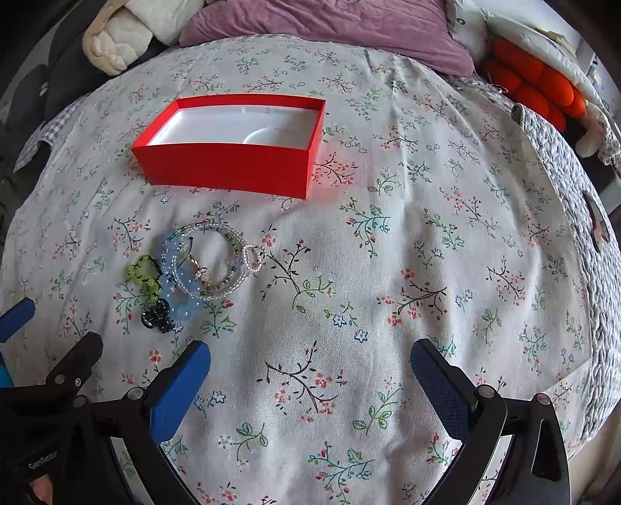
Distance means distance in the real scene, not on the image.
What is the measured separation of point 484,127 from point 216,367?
487mm

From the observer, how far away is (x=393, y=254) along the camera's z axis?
191mm

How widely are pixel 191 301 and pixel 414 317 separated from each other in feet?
0.560

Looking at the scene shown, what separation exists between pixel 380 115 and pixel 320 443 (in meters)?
0.364

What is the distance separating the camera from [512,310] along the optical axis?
16.5cm

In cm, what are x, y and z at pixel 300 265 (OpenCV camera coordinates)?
(-0.8, -0.6, 18.2)

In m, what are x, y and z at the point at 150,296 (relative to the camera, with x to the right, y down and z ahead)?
(-0.124, 0.018, 0.154)

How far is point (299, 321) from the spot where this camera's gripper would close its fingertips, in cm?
3.1

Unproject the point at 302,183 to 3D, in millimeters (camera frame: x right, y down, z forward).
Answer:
(-8, -75, 189)

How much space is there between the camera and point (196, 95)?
0.266 meters

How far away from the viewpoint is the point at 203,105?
0.660 feet

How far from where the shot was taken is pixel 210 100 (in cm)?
19.6

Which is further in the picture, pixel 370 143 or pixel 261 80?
pixel 261 80

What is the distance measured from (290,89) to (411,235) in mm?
273

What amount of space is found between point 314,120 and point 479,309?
0.231m

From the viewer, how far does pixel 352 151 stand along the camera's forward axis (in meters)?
0.235

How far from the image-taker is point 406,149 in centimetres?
24.4

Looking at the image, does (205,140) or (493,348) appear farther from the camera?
(205,140)

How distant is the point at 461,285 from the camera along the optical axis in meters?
0.178

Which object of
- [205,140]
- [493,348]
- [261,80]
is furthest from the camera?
[261,80]

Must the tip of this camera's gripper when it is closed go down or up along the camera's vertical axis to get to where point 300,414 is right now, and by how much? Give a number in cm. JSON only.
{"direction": "down", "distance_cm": 5.6}

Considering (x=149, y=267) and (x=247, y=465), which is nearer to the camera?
(x=247, y=465)

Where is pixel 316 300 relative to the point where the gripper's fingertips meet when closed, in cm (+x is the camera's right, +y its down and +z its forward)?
(0.3, -1.7, 3.9)

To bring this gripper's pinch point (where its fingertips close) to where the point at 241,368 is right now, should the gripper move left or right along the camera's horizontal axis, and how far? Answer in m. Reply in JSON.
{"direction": "left", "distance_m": 0.047}

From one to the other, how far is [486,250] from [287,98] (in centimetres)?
25.2

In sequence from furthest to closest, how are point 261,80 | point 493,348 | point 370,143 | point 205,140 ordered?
point 261,80 > point 370,143 > point 205,140 > point 493,348

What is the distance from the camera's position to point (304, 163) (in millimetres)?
169
